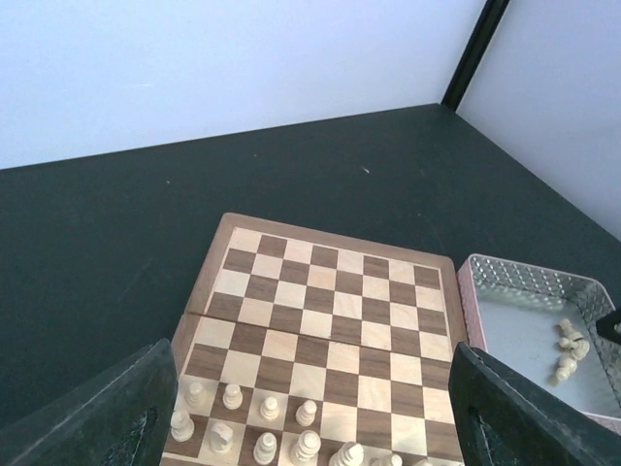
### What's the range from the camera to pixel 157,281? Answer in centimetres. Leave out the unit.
41

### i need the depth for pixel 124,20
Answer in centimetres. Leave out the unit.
46

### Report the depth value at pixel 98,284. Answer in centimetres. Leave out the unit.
39

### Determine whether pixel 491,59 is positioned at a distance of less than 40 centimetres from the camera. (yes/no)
No.

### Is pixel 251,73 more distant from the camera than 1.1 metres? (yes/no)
No.

